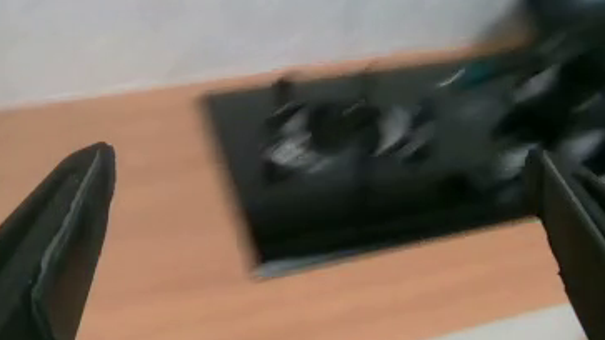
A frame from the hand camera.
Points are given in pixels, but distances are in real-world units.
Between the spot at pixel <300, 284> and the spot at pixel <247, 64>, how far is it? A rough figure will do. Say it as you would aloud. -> Five hundred four millimetres.
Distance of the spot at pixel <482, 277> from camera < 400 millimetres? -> No.
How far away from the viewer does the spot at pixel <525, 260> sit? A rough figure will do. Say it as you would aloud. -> Five hundred eight millimetres.
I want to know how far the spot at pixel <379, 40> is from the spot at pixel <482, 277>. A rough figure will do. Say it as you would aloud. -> Five hundred fifty-eight millimetres.
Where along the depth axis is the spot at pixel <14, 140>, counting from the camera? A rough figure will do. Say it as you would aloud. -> Seven hundred forty-two millimetres.
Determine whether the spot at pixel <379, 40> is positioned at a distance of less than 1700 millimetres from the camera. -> Yes.
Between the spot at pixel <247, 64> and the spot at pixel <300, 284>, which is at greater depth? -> The spot at pixel <247, 64>.
